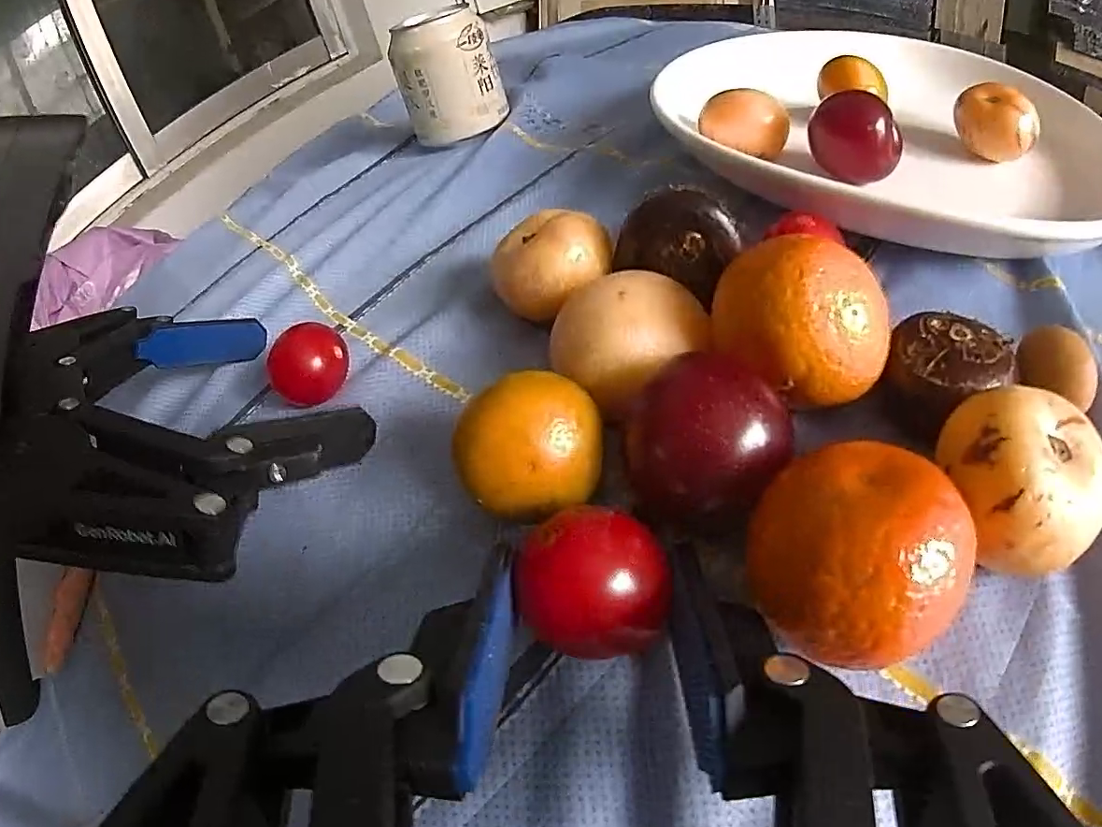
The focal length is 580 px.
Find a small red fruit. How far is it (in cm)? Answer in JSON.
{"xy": [595, 582], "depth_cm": 10.3}
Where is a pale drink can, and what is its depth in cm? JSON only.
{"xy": [450, 78], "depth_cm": 29.9}
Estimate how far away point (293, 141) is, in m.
1.019
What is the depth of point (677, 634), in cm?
10.6
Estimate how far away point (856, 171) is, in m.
0.199
